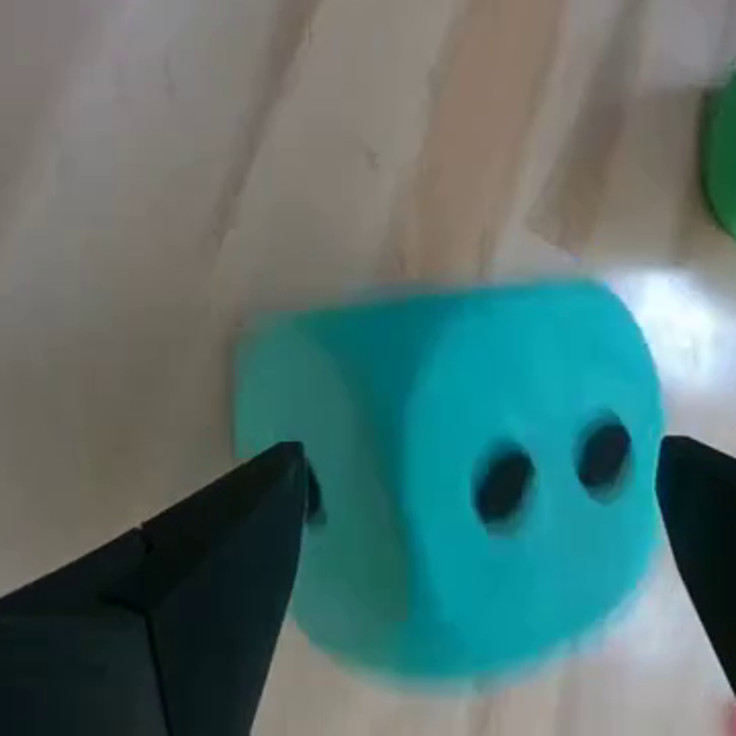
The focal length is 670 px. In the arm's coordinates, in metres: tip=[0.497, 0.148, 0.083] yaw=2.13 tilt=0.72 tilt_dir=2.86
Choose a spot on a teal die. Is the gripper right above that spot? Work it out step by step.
Teal die: at (450, 471)
Where the gripper would land: (443, 472)
Offset right in the picture ≈ 0.001 m
Offset up in the picture ≈ 0.000 m
Picture right, in the arm's axes = (cos(yaw), sin(yaw)) = (cos(2.13), sin(2.13)) = (-0.531, 0.848)
Picture up, in the arm's axes = (-sin(yaw), cos(yaw)) = (-0.848, -0.531)
Move = offset right × picture right + offset up × picture up = 0.001 × (-0.531, 0.848) + 0.000 × (-0.848, -0.531) = (-0.001, 0.001) m
New position = tip + move = (0.497, 0.148) + (-0.001, 0.001) = (0.496, 0.149) m
Distance to move = √((-0.001)² + 0.001²) = 0.001 m
Lined up (within 0.02 m)? 0.001 < 0.02, so yes
